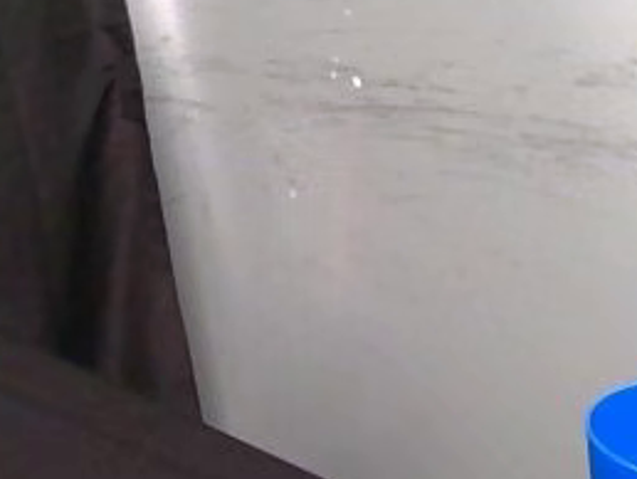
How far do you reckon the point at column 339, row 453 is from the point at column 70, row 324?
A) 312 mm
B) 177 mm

A) 312 mm

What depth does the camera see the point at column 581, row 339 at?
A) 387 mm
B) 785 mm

B) 785 mm

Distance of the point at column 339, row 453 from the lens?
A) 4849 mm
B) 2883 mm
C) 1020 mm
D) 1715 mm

C) 1020 mm

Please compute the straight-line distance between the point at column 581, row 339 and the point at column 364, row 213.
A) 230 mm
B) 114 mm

A) 230 mm

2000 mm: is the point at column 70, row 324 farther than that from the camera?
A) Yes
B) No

B) No

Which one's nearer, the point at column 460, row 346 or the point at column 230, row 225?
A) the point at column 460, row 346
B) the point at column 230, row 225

A) the point at column 460, row 346

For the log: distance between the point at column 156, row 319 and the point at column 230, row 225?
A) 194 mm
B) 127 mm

B) 127 mm

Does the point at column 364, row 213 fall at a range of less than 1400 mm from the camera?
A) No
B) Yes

B) Yes

